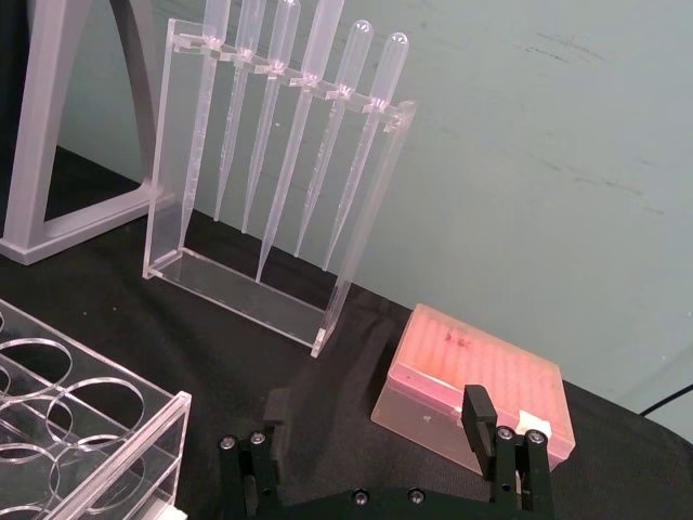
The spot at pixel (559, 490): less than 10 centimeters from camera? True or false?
false
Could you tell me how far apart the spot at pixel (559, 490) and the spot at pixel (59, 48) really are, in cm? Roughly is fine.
approx. 44 centimeters
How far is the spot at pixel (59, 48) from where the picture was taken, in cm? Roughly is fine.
approx. 27 centimeters
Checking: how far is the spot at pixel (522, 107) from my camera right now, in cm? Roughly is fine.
approx. 57 centimeters
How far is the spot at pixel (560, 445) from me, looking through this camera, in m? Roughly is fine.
approx. 0.25 meters
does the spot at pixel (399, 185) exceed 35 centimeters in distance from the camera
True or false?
true
